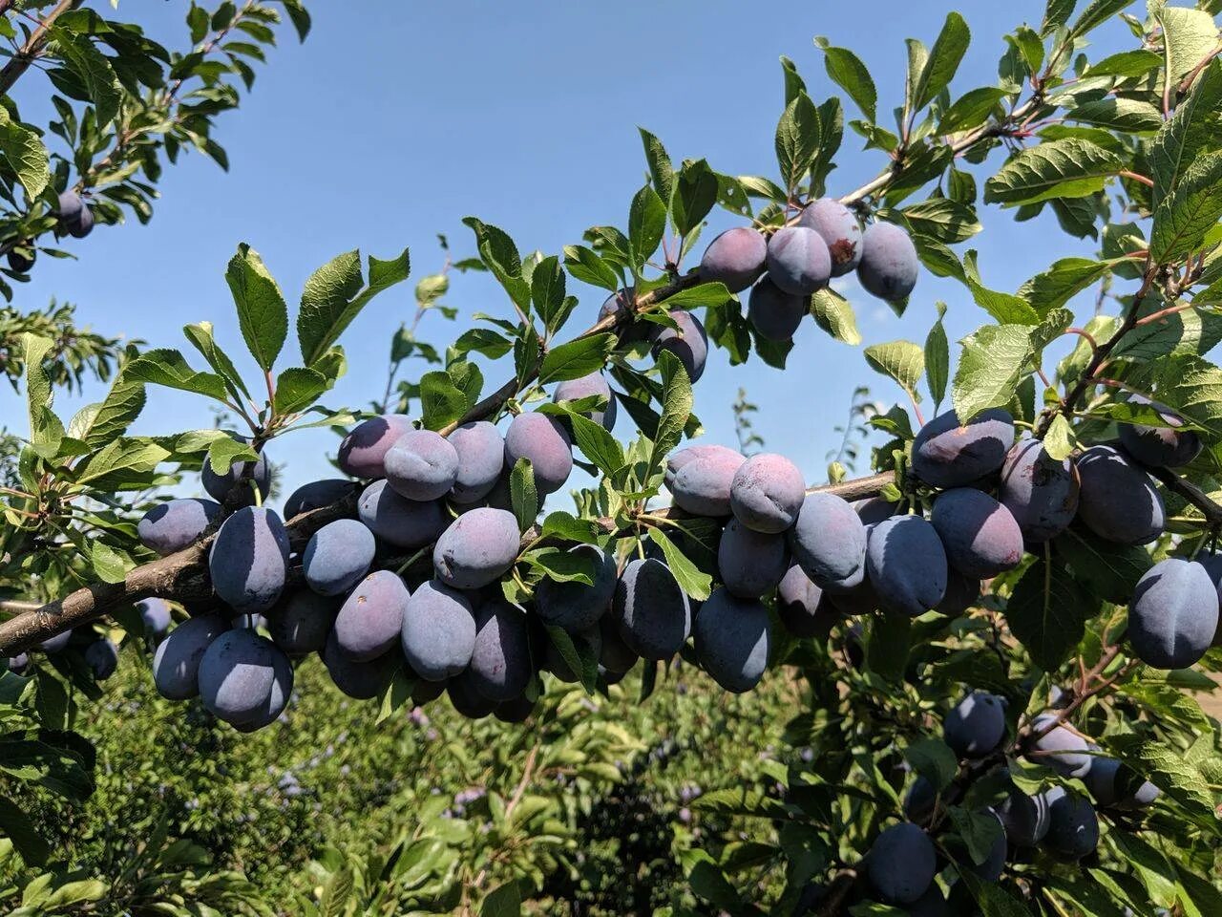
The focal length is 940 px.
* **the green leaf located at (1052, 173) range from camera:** 0.413 meters.
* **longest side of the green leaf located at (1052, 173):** 0.060 meters.
